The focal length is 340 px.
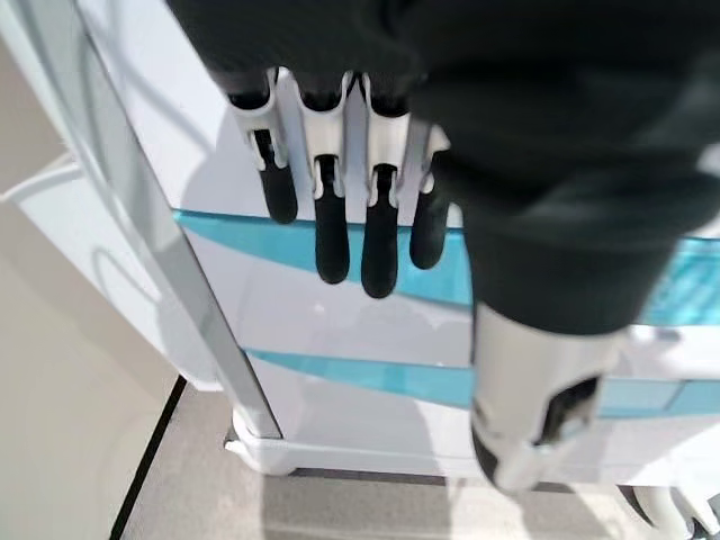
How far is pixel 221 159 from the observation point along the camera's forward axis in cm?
11.2

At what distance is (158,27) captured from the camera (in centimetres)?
8.9

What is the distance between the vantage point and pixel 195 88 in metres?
0.098
